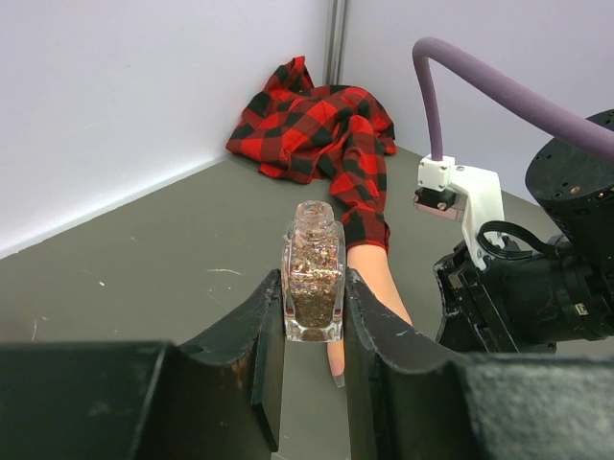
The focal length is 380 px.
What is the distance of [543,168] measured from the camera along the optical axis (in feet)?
0.606

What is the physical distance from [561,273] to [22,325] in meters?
0.469

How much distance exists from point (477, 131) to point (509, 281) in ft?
1.545

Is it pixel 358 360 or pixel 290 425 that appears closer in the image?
pixel 358 360

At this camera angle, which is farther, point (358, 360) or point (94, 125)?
point (94, 125)

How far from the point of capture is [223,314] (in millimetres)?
401

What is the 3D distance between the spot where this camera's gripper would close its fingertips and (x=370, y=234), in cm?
29.8

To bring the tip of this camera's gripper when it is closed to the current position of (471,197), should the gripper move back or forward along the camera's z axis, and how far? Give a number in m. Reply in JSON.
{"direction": "forward", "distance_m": 0.083}

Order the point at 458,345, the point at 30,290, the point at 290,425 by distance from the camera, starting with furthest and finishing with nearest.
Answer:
1. the point at 30,290
2. the point at 290,425
3. the point at 458,345

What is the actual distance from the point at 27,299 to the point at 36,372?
1.527 feet

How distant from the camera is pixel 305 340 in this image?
126mm

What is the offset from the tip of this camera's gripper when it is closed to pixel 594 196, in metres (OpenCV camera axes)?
(0.116, -0.033, 0.004)

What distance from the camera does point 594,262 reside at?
183 millimetres

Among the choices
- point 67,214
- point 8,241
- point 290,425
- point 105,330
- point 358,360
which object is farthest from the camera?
point 67,214

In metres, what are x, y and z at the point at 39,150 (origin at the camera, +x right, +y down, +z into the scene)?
(-0.325, -0.095, 0.443)

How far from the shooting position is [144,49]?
483 mm

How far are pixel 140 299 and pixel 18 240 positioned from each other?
0.651ft

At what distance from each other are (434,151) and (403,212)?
1.082 ft

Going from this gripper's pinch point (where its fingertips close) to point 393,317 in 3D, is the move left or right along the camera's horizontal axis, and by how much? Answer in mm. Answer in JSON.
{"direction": "right", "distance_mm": 20}

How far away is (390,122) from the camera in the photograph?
2.326ft

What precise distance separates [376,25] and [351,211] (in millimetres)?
412

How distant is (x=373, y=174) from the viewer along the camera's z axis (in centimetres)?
59.3

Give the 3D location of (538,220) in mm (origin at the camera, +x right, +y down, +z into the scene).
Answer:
(344, -15, 563)

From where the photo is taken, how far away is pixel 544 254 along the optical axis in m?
0.225

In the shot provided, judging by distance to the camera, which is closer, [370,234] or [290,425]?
[290,425]

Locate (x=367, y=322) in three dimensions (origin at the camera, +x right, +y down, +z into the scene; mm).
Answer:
(14, 23, 92)

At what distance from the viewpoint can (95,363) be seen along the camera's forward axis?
33mm
